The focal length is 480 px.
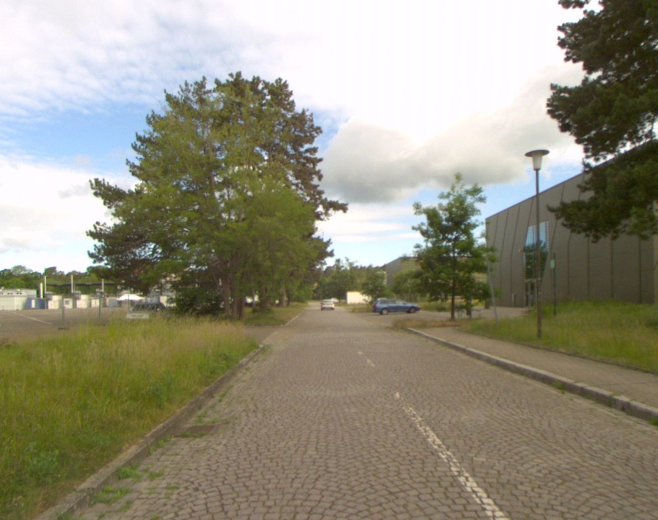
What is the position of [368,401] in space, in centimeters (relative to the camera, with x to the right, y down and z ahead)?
(61, 223, 745)

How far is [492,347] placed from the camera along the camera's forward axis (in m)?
14.4

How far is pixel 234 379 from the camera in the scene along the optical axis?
33.8 feet

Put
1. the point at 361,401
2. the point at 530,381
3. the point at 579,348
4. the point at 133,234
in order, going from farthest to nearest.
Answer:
the point at 133,234 > the point at 579,348 > the point at 530,381 > the point at 361,401

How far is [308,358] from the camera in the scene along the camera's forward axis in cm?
1348

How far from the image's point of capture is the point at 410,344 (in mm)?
17110

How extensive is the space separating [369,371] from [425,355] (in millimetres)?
4051

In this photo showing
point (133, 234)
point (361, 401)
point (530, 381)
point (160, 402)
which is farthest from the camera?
point (133, 234)

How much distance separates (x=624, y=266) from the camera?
100 feet

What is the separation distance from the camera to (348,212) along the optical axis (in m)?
42.0

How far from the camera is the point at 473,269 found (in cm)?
2359

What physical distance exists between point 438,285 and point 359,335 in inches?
226

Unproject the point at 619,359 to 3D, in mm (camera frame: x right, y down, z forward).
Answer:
(6099, 2111, 10102)

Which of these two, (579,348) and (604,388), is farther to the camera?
(579,348)

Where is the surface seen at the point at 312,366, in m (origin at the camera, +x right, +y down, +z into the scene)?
(-0.41, 2.64, 11.76)

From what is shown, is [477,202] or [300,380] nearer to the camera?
[300,380]

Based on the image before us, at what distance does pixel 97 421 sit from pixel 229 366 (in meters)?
5.60

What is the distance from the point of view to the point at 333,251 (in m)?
70.3

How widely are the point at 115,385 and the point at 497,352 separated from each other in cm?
1002

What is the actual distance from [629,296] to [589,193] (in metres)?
15.0

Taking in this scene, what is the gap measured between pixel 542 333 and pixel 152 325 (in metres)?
11.0

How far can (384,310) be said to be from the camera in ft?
149

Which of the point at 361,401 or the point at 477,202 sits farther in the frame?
the point at 477,202
